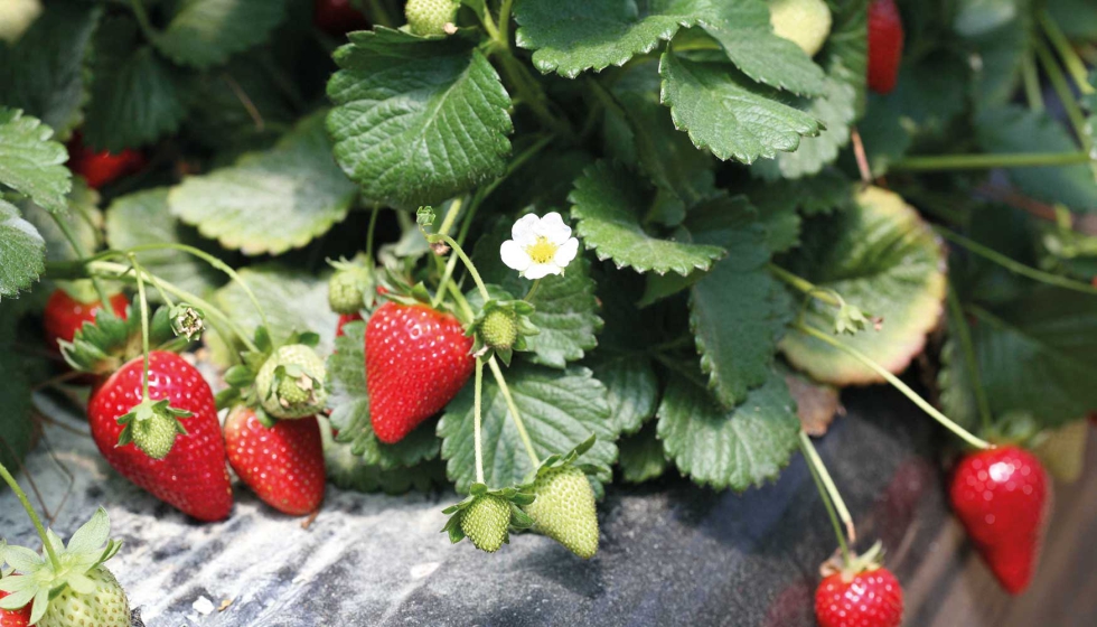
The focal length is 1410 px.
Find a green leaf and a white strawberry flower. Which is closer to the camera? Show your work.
Green leaf: at (735, 302), depth ≈ 43.0 cm
White strawberry flower: at (540, 246), depth ≈ 38.7 cm
Comparison: 38.7 < 43.0
Answer: white strawberry flower
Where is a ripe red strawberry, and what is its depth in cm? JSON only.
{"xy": [190, 449], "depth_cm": 40.4}
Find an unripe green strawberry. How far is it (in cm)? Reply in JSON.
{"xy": [565, 509], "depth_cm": 37.3}
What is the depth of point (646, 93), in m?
0.445
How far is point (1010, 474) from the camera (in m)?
0.522
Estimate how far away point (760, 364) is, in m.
0.429
